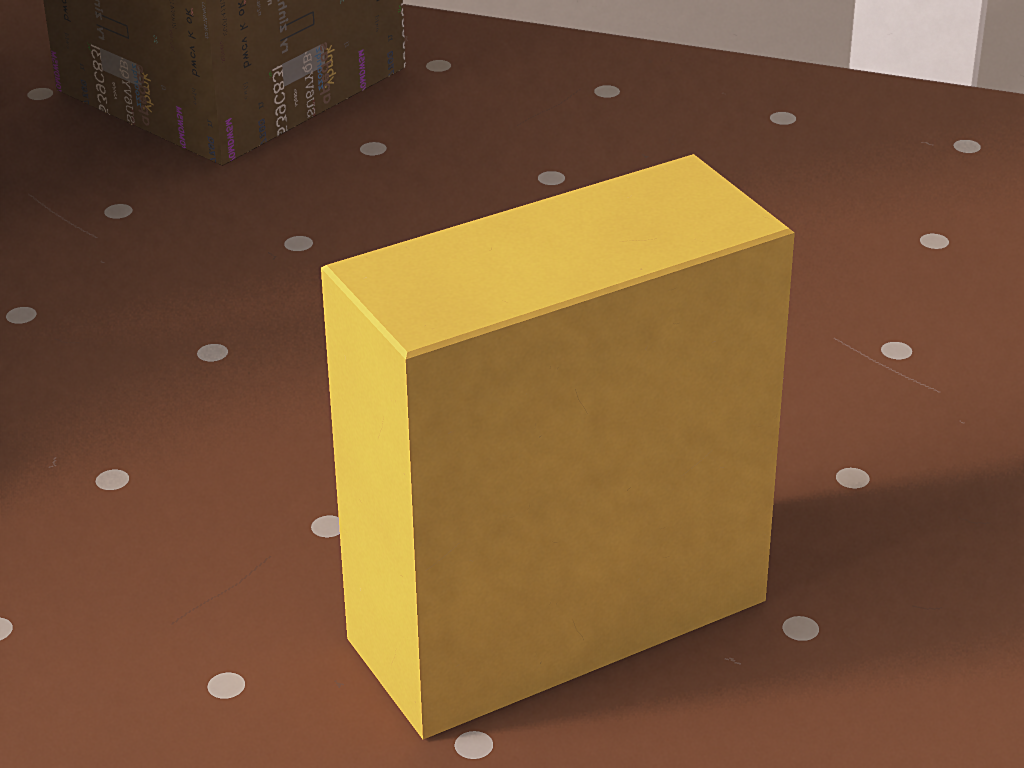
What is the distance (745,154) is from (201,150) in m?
0.154

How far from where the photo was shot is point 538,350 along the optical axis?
389 mm

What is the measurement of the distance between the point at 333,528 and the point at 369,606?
5.2 cm

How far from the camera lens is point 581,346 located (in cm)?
39.3

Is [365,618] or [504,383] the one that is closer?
[504,383]

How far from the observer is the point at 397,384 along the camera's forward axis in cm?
38.1

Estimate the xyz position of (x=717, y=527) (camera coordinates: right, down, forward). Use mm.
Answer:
(41, 29, 439)

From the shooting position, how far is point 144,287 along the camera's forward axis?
0.561 m

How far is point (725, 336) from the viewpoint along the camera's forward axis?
1.349 ft

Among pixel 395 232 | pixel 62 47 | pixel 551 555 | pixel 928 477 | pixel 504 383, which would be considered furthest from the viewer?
pixel 62 47

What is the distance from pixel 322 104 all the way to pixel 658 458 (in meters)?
0.249

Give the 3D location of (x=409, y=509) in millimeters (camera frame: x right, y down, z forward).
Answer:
(-19, 23, 394)

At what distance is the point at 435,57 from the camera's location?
664 millimetres

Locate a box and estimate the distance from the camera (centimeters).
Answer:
[556,434], 40.2 centimeters

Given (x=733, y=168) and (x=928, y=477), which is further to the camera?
(x=733, y=168)

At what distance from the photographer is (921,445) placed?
50.4cm

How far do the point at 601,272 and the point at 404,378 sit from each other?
0.043 meters

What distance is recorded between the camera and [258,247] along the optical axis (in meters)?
0.577
